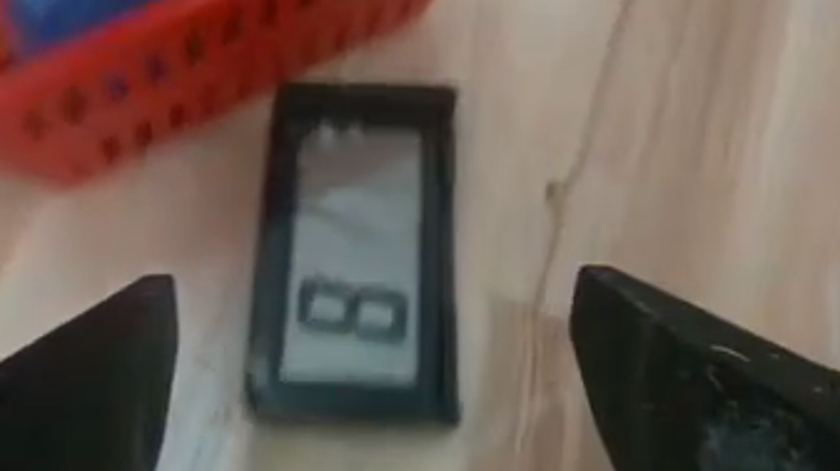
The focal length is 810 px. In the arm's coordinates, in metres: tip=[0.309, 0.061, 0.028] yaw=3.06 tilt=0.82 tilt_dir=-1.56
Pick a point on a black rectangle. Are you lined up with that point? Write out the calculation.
Black rectangle: pixel (360, 282)
Where the gripper would land if it went straight down: (391, 352)
Gap right in the picture ~ -0.005 m
Gap up in the picture ~ 0.013 m
Picture right, in the arm's axes = (cos(yaw), sin(yaw)) = (cos(3.06), sin(3.06)) = (-0.997, 0.082)
Picture up, in the arm's axes = (-sin(yaw), cos(yaw)) = (-0.082, -0.997)
Move = gap right * picture right + gap up * picture up = -0.005 * (-0.997, 0.082) + 0.013 * (-0.082, -0.997) = (0.004, -0.013) m
Target = tip + move = (0.309, 0.061) + (0.004, -0.013) = (0.313, 0.048) m
Distance to move = sqrt(0.004**2 + (-0.013)**2) = 0.014 m
Lined up (within 0.02 m)? 0.014 < 0.02, so yes
